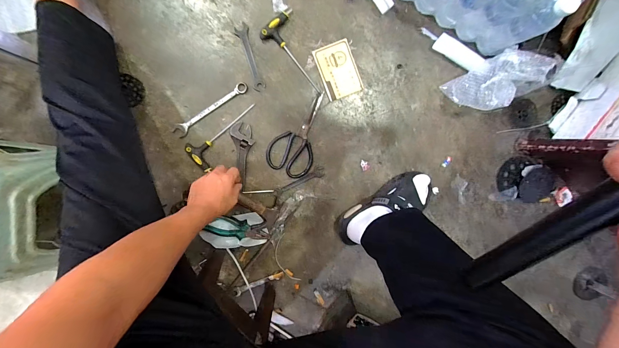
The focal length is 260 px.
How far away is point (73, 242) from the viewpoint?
0.367 metres

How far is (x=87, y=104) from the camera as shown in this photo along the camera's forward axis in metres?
0.470

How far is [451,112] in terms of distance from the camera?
2.276 ft

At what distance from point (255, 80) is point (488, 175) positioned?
0.671 meters

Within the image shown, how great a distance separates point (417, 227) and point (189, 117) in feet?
1.934

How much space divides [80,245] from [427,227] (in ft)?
1.934

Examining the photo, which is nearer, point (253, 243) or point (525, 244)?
point (525, 244)

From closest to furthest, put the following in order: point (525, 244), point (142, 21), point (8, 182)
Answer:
point (525, 244) < point (8, 182) < point (142, 21)

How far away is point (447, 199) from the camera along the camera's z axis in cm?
72.6

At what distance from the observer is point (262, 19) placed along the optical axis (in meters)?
0.625

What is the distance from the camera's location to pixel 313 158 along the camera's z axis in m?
0.683

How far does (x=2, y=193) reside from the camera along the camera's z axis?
45.0 centimetres

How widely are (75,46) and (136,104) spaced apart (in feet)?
0.555

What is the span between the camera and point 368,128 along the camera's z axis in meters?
0.684

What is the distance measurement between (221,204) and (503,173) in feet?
2.435

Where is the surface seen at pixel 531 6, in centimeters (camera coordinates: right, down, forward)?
(41.6, -31.3, 48.7)

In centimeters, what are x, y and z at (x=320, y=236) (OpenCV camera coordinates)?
(3.1, 17.3, 71.8)

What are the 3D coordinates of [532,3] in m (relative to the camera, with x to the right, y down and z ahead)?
(0.412, -0.315, 0.481)

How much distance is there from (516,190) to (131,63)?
3.430 feet

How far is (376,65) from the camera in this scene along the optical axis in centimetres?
65.9

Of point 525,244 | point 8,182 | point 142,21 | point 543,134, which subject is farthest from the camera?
point 543,134

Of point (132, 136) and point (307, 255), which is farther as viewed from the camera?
point (307, 255)

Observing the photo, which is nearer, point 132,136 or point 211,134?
point 132,136
